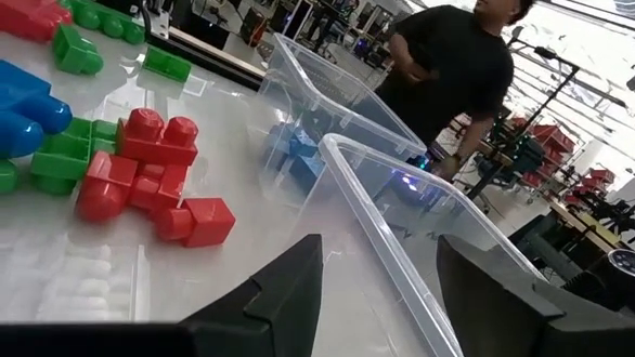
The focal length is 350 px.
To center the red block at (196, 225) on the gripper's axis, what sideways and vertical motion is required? left by 0.135 m, then down by 0.071 m
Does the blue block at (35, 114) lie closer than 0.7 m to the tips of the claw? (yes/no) yes
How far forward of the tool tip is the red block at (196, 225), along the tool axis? ~0.170 m
